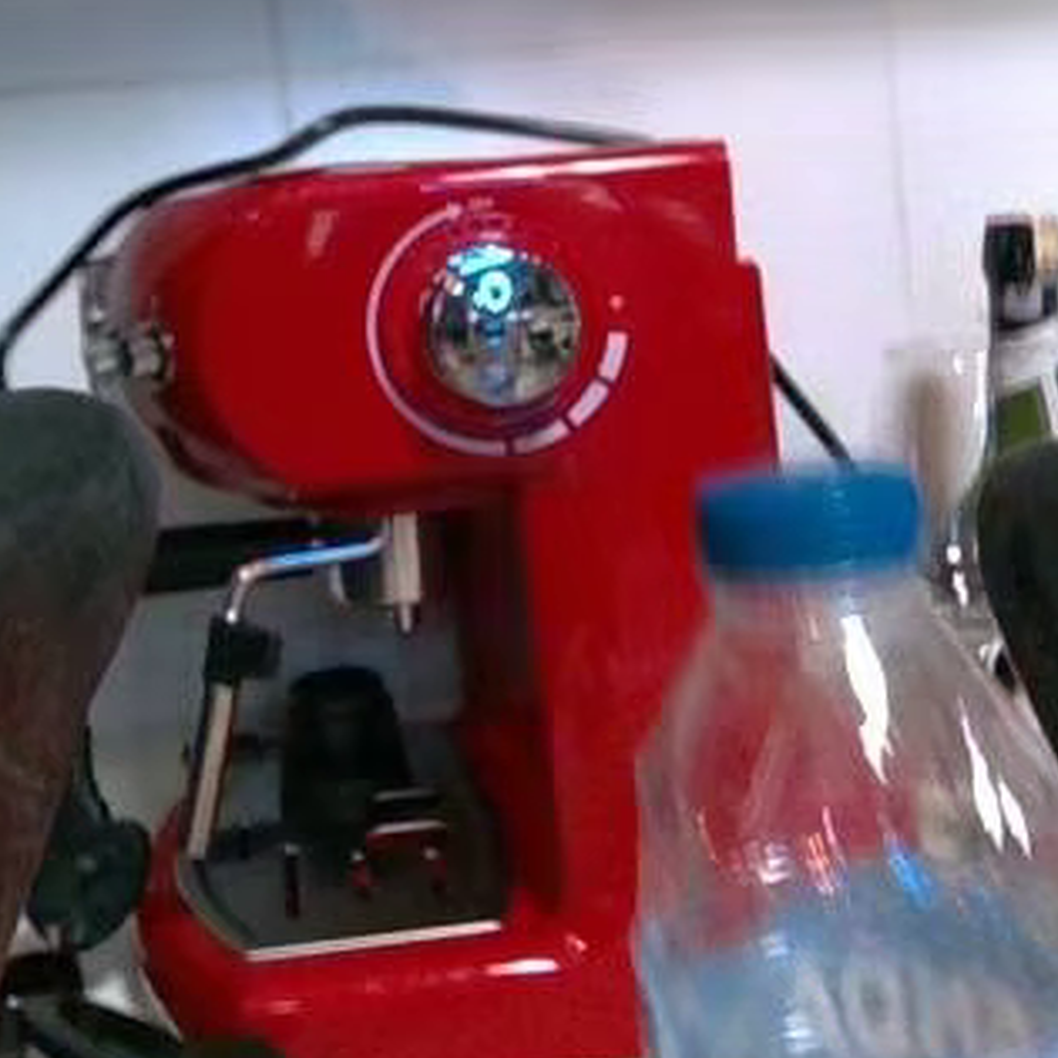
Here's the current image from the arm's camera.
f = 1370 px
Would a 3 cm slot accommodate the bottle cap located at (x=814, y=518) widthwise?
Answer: yep
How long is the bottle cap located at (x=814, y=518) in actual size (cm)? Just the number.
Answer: 2.9
